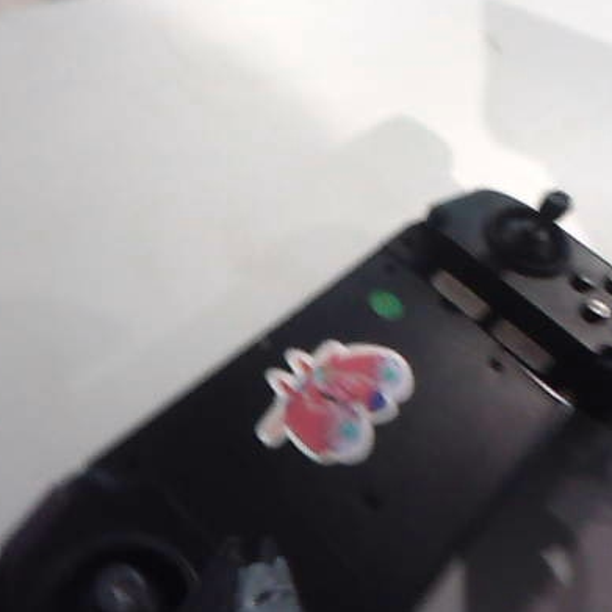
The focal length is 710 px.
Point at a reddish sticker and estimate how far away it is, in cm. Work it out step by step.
Location: (338, 390)
Opposite edges: (274, 390), (397, 414)
Size in the image = sqrt((397 - 274)^2 + (414 - 390)^2) = 125 px
Real size ≈ 3.6 cm
Distance from the camera = focal length * real size / size in the image = 710 * 3.6 / 125 = 20.4 cm
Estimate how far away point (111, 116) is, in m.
0.266
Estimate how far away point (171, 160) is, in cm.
26.4
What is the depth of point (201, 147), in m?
0.273
